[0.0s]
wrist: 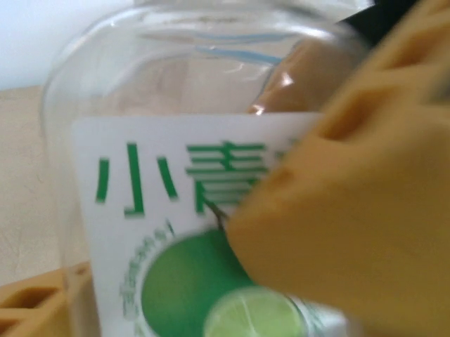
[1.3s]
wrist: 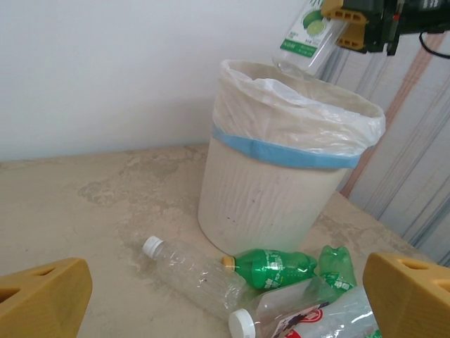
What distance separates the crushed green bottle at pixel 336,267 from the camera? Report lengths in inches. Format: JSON {"result_in": 18.0}
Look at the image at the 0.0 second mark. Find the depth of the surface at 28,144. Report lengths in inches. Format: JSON {"result_in": 16.6}
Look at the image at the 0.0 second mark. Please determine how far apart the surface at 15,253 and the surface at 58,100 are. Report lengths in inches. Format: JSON {"result_in": 11.2}
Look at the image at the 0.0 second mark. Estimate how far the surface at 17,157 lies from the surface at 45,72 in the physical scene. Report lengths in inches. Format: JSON {"result_in": 9.1}
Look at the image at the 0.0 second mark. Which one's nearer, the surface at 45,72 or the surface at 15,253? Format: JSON {"result": "surface at 15,253"}
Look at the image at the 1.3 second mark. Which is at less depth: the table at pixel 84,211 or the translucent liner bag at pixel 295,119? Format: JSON {"result": "translucent liner bag"}
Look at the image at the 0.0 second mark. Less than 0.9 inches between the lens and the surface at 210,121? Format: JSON {"result": false}
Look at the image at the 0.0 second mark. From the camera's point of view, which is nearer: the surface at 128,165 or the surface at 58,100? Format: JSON {"result": "surface at 128,165"}
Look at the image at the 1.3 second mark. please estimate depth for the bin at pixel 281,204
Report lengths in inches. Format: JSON {"result_in": 16.2}
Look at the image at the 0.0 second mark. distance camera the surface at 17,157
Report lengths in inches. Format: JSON {"result_in": 15.8}
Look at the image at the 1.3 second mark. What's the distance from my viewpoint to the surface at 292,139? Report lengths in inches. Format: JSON {"result_in": 13.7}
